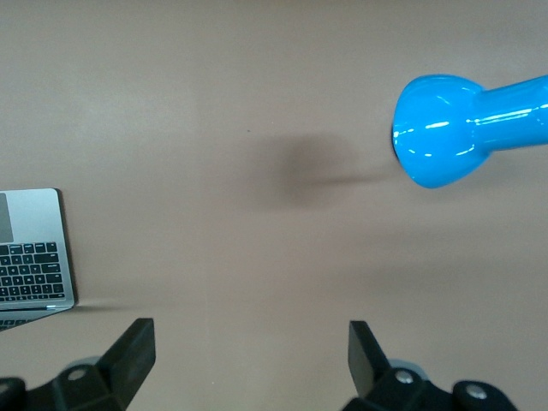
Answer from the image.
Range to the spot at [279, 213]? 57.1 cm
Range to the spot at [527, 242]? 58.7 cm
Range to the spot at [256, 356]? 60.8 cm
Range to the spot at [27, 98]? 53.6 cm
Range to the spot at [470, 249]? 58.7 cm
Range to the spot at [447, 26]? 53.4 cm
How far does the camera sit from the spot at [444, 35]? 53.5 cm
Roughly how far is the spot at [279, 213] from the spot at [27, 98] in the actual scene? 45.4 cm
